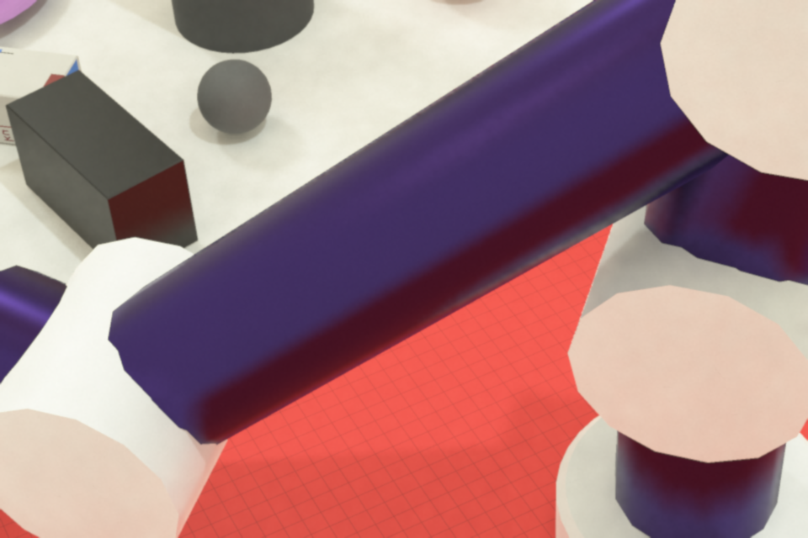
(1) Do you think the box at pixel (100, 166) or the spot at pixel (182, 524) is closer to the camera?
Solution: spot at pixel (182, 524)
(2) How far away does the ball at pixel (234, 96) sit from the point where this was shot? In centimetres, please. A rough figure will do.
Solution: 99
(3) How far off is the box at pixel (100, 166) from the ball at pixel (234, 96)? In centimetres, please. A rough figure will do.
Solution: 11
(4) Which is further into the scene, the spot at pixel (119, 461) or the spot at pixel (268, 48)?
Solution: spot at pixel (268, 48)
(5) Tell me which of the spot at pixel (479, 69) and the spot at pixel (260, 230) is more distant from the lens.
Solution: spot at pixel (479, 69)
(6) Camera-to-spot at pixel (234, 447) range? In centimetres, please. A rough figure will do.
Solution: 85
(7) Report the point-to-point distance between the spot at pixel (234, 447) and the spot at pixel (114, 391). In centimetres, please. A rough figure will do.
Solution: 17
